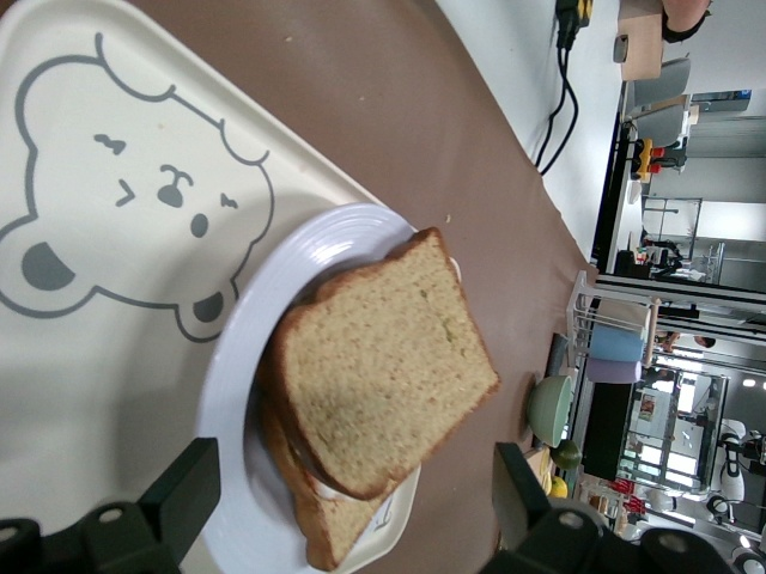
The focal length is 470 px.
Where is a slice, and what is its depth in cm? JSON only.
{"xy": [378, 365], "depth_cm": 24.7}
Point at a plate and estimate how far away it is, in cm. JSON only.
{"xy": [254, 535], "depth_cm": 22.3}
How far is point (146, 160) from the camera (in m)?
0.183
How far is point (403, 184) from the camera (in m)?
0.360
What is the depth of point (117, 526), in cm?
10.1
